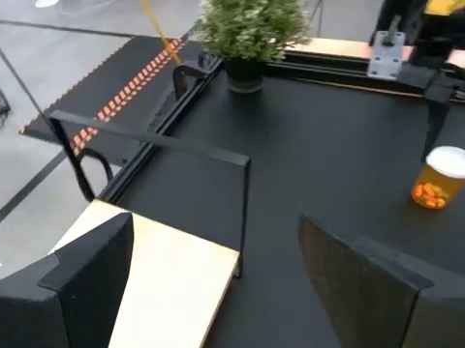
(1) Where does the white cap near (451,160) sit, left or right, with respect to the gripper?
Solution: right
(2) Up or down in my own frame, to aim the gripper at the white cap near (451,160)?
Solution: down
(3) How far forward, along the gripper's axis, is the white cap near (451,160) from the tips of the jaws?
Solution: around 242 mm
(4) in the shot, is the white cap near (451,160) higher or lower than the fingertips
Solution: higher
